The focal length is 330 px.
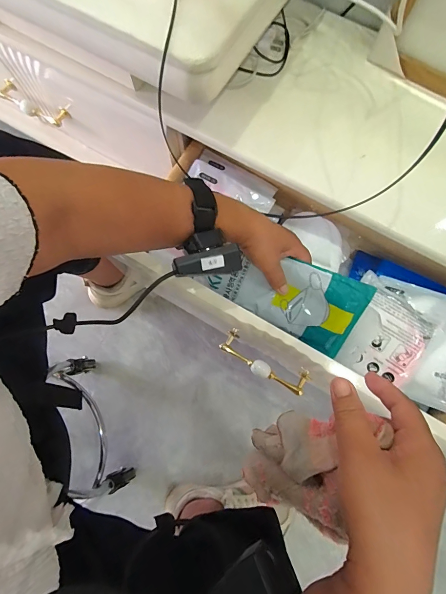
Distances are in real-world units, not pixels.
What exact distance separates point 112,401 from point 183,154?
53.3 cm

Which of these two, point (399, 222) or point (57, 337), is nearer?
point (399, 222)

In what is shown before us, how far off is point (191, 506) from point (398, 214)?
59.7cm

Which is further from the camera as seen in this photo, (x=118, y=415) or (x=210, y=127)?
(x=118, y=415)

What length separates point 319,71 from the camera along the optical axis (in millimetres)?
498

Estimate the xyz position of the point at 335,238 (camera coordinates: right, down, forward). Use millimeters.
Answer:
(181, -94, 530)

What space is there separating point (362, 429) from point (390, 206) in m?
0.339

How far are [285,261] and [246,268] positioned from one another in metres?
0.053

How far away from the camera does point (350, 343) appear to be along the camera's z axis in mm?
492

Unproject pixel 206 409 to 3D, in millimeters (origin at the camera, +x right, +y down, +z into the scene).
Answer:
(-37, 250, 732)

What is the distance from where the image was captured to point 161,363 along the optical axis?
746mm

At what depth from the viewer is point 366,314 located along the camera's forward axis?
0.487 meters

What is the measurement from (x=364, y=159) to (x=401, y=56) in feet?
0.567

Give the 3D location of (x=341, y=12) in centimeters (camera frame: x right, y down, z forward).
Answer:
(18.8, -45.2, 52.4)

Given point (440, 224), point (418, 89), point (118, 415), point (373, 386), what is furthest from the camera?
point (118, 415)

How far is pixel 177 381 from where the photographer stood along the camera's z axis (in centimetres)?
74.3

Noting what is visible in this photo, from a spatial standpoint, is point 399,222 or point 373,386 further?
point 399,222

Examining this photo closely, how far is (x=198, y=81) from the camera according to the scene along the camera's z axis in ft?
1.132

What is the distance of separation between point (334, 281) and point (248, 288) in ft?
0.373

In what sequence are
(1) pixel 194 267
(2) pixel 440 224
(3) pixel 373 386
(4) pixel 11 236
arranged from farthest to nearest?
(2) pixel 440 224 > (1) pixel 194 267 > (3) pixel 373 386 > (4) pixel 11 236

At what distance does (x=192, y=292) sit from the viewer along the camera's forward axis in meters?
0.439

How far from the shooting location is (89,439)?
2.332 ft

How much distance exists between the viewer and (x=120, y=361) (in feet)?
2.437
